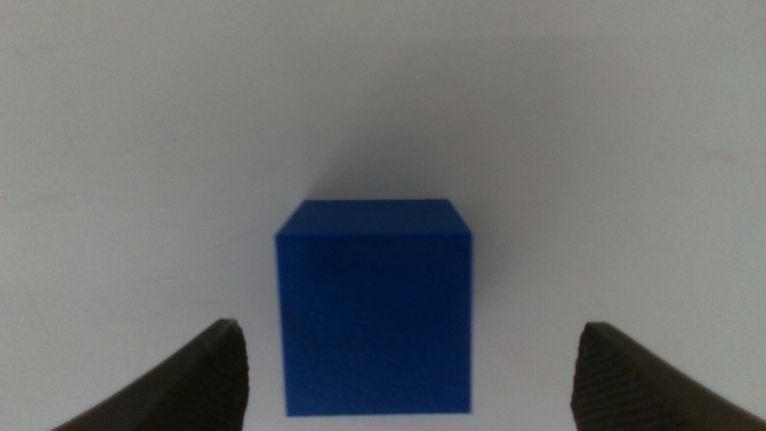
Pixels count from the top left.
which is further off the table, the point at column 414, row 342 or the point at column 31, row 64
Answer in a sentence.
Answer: It's the point at column 414, row 342.
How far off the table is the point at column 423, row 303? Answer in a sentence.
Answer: Its height is 0.05 metres.
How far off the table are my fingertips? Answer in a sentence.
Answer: The tips are 0.07 metres up.
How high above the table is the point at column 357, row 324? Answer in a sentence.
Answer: Its height is 0.05 metres.
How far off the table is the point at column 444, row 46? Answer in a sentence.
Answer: Its height is 0.00 metres.
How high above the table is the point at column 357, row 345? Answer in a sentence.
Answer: Its height is 0.05 metres.
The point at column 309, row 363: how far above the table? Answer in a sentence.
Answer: It's 0.05 metres up.
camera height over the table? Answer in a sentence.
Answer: It's 0.18 metres up.
